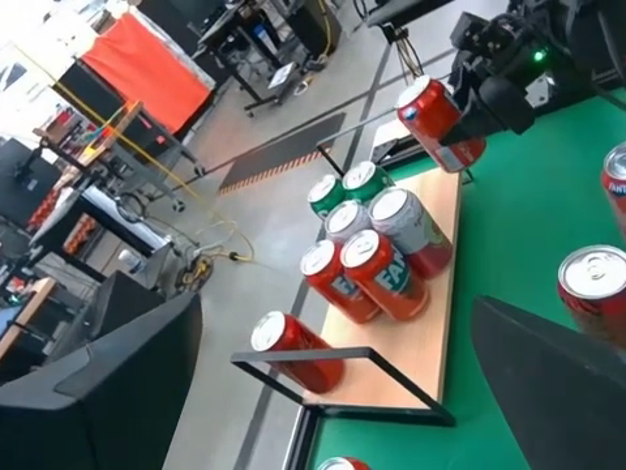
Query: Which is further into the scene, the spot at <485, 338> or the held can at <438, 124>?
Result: held can at <438, 124>
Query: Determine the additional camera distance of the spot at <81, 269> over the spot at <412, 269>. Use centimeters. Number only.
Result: 254.5
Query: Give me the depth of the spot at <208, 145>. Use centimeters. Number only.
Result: 511.1
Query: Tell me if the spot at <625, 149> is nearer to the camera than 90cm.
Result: yes
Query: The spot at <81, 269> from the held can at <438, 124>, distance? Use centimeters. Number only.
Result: 319.8
